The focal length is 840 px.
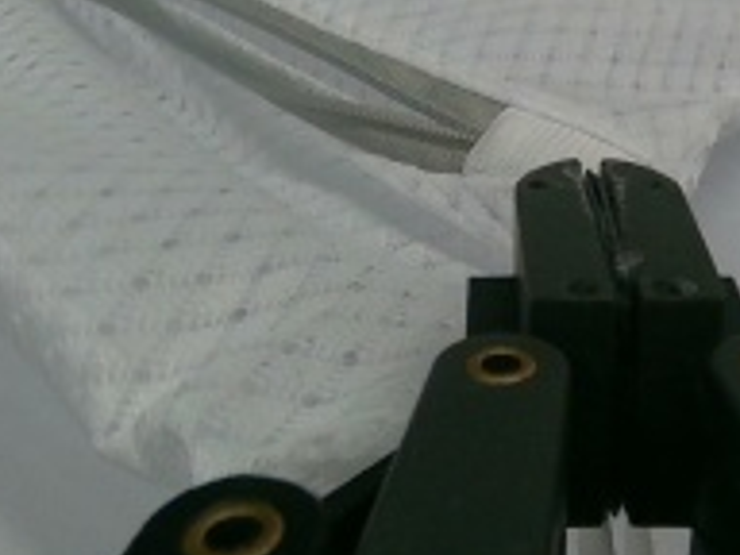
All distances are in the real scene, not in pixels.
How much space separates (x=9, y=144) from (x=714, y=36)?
0.177m

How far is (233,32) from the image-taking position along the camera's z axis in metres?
0.226

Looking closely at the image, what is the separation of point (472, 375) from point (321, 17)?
16.0cm

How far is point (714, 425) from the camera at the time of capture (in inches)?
2.70

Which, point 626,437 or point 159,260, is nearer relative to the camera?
point 626,437

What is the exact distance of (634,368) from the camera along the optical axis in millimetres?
76

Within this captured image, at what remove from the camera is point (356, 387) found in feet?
0.429

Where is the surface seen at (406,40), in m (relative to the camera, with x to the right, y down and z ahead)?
(0.009, -0.059, 0.207)

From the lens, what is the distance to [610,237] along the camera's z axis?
0.089m

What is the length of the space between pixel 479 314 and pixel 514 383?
0.021 meters

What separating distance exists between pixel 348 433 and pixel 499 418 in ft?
0.188

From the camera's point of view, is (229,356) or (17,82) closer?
(229,356)

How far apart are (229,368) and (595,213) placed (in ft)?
0.213

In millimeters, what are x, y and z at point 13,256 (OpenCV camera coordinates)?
(-59, -4, 157)

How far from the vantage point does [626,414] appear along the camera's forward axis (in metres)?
0.078

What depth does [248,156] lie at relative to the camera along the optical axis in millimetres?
206

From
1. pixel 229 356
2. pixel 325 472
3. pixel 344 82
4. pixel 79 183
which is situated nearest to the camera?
pixel 325 472

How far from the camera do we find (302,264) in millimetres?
164

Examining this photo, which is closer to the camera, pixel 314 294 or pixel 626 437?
pixel 626 437

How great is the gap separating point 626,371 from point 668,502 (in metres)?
0.013

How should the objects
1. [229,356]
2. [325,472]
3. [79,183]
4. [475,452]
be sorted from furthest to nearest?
[79,183], [229,356], [325,472], [475,452]

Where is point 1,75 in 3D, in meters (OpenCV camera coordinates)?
(-0.086, -0.049, 0.218)

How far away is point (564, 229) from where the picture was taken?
0.295 feet
